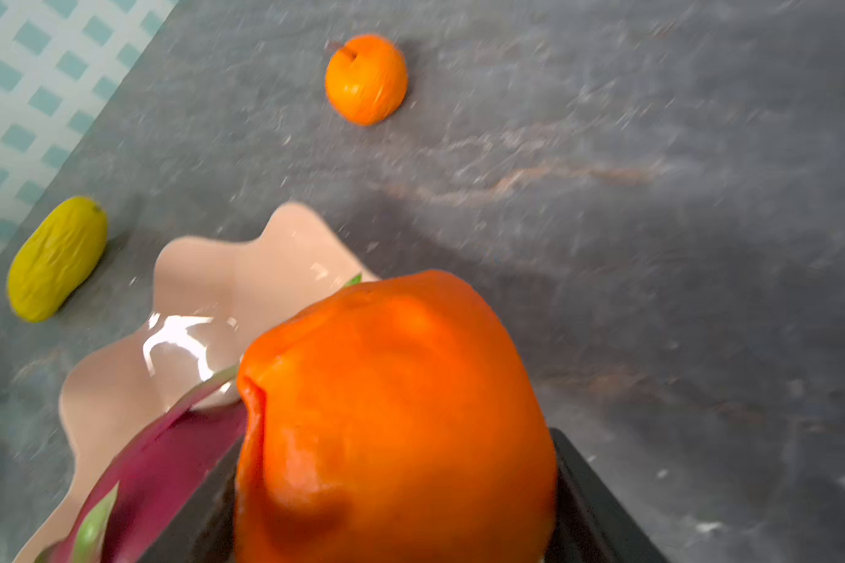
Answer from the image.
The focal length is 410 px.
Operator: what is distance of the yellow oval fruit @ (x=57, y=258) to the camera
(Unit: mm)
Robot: 385
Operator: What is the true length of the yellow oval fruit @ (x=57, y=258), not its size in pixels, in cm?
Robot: 12.3
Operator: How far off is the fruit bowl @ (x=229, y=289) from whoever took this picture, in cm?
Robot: 26.0
